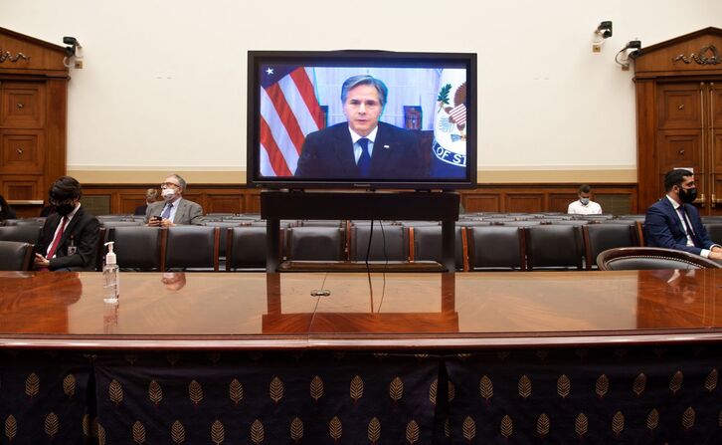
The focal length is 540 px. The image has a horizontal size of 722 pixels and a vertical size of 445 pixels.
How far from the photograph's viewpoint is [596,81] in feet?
31.9

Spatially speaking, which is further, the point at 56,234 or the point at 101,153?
the point at 101,153

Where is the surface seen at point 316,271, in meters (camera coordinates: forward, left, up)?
(2.11, 0.17, -0.19)

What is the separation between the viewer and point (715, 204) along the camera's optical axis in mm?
9523

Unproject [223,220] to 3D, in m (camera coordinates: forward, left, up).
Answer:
(5.81, 1.49, 0.02)

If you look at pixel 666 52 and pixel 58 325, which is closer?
pixel 58 325

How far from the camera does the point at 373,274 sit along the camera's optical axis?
1.90 metres

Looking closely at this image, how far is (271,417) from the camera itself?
1.10 meters

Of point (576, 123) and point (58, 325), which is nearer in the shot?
point (58, 325)

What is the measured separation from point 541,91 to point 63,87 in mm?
8495

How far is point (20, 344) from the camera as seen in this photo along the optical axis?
1.00 metres

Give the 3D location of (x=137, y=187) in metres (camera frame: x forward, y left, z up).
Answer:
(9.62, 3.99, 0.62)

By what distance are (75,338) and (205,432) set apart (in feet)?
1.02

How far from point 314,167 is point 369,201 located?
0.24 meters

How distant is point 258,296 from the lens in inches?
56.9

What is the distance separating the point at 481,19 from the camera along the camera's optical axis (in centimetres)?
973

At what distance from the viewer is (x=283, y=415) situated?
1099 mm

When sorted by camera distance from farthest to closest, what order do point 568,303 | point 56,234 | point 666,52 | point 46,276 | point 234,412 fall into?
point 666,52, point 56,234, point 46,276, point 568,303, point 234,412

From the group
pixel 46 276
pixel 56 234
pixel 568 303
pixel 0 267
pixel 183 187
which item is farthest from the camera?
pixel 183 187

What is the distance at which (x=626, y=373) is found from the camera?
43.1 inches

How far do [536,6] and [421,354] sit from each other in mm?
10060

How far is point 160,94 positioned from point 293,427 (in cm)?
958

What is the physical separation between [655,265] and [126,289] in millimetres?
1996
